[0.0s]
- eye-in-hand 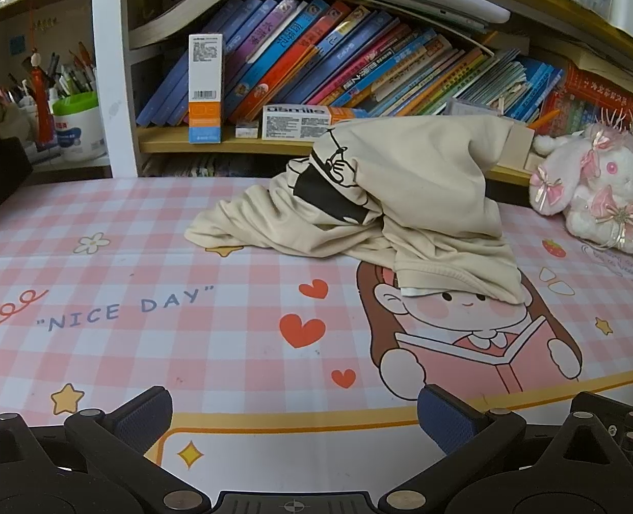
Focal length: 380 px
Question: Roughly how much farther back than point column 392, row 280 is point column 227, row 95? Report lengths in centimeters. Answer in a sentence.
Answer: Point column 227, row 95 sits 16.5 centimetres further back.

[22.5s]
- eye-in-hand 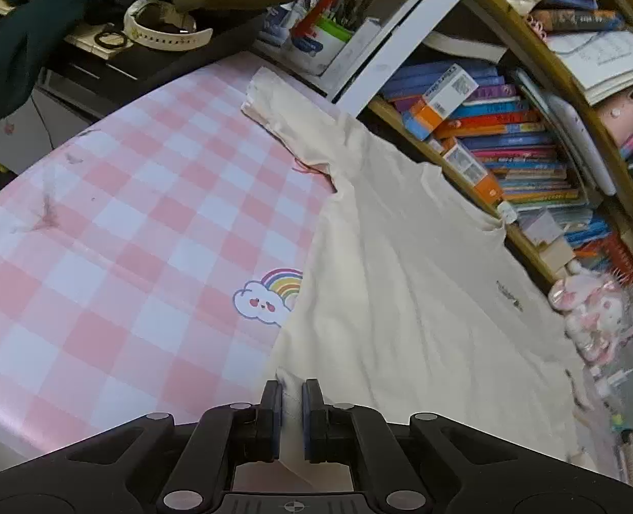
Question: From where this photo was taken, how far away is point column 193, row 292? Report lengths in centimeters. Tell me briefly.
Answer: Roughly 19.4 centimetres from the viewpoint.

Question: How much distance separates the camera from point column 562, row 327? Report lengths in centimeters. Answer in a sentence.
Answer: Its depth is about 66.0 centimetres.

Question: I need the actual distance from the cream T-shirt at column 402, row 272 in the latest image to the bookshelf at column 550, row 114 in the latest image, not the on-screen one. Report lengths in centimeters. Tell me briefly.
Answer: Straight line: 49.4 centimetres.

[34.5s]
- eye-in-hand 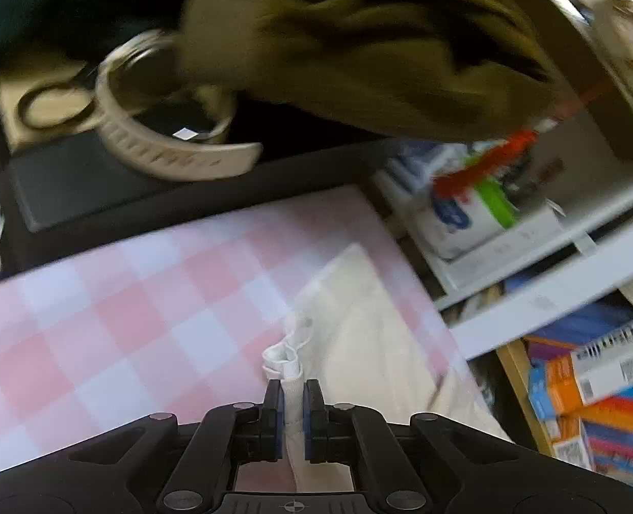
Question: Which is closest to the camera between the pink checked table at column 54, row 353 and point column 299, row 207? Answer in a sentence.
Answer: The pink checked table at column 54, row 353 is nearer.

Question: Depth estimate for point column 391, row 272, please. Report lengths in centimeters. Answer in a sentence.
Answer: It's roughly 26.7 centimetres from the lens.

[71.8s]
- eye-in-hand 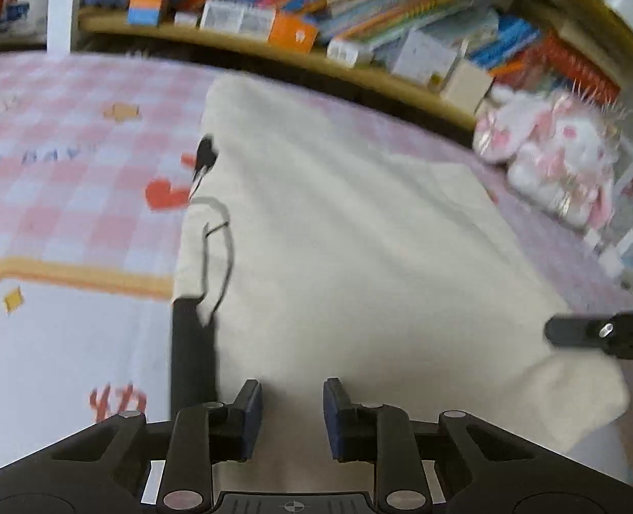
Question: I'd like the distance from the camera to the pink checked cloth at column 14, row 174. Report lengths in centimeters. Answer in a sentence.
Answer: The pink checked cloth at column 14, row 174 sits about 19.6 centimetres away.

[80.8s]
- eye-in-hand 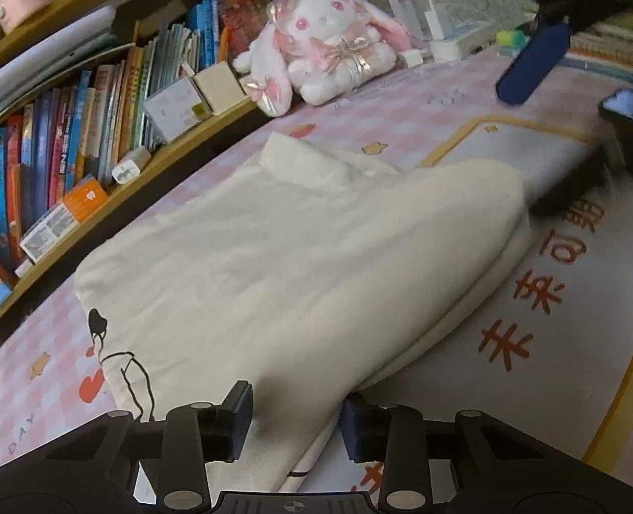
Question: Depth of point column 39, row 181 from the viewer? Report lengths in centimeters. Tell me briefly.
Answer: 43.2 centimetres, roughly.

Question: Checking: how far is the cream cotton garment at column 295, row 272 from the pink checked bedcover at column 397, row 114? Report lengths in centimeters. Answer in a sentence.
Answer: The distance is about 25.9 centimetres.

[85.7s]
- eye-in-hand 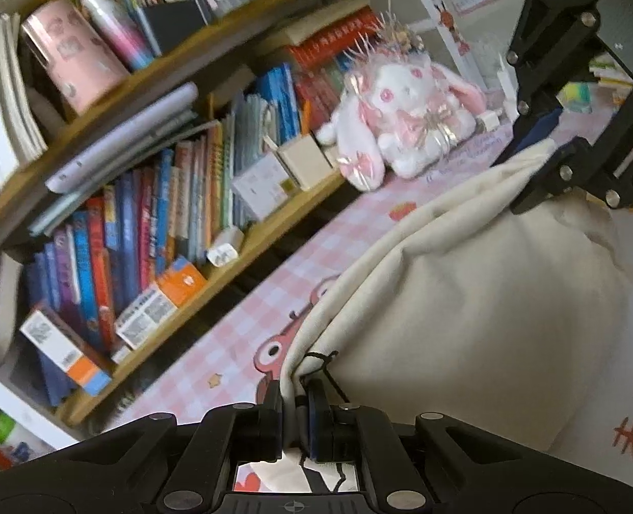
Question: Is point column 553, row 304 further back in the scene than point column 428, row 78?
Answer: no

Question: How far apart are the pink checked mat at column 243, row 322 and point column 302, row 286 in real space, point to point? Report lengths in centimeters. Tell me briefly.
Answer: Roughly 8.8 centimetres.

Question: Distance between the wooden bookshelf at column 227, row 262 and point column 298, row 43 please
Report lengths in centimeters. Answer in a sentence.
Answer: They're about 37.1 centimetres apart.

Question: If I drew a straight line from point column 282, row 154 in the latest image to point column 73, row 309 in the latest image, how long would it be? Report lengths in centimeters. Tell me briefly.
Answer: Close to 38.7 centimetres.

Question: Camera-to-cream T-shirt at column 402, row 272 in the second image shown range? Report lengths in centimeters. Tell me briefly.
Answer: 33.9 centimetres.

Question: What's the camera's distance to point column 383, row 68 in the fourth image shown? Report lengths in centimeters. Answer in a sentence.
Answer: The camera is 49.0 centimetres from point column 383, row 68 in the fourth image shown.

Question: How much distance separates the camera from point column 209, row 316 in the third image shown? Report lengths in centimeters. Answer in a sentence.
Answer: It's roughly 14.1 centimetres from the lens.

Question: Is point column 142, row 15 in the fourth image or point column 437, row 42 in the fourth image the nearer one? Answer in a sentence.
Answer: Point column 142, row 15 in the fourth image is closer.

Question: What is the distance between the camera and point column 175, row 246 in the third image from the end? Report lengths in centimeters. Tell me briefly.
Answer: Estimated at 20.0 centimetres.

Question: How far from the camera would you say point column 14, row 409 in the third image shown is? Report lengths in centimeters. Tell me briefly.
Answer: Looks like 7.3 centimetres.

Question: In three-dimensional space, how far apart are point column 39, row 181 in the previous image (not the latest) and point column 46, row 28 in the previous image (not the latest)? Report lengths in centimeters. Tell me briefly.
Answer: 22.5 centimetres or so.

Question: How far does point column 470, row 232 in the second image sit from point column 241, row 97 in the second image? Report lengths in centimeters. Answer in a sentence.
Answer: They're about 39.8 centimetres apart.

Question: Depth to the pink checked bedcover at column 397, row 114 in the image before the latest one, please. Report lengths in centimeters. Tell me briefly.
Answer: Estimated at 38.1 centimetres.

